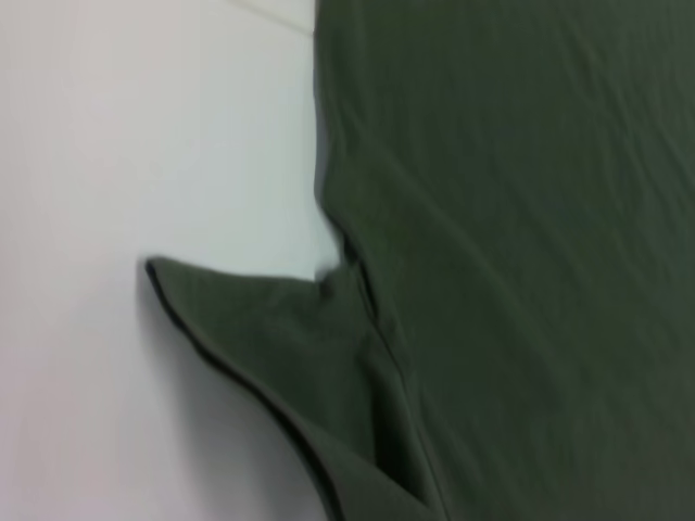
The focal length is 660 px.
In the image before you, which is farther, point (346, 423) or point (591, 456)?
point (591, 456)

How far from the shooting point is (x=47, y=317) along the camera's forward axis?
0.732ft

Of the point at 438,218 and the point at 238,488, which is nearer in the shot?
the point at 238,488

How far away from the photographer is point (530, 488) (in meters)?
0.302

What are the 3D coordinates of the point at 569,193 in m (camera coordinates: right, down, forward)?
(0.139, -0.043, 0.402)

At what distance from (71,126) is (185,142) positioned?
0.044m

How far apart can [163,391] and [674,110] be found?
1.484 feet

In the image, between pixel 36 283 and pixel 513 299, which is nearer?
pixel 36 283

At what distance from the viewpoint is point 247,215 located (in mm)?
280

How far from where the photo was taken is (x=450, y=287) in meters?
0.321

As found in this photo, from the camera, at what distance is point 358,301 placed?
0.284 metres

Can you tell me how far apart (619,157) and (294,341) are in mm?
292

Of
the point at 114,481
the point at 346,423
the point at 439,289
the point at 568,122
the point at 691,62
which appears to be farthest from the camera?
the point at 691,62

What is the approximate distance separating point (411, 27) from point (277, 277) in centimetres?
18.6

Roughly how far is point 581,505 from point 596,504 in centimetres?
1.1

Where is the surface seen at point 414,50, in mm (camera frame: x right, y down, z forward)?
(42, -120, 372)

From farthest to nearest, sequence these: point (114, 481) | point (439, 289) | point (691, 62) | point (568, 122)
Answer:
point (691, 62) → point (568, 122) → point (439, 289) → point (114, 481)

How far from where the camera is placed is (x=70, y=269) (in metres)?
0.233

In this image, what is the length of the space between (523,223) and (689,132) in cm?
23.2

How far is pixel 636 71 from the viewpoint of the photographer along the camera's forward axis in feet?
1.643

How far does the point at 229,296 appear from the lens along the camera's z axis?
0.842 ft

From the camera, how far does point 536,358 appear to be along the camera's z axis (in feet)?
1.101

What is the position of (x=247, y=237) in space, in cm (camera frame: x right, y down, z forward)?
(-3.9, -1.2, 27.6)
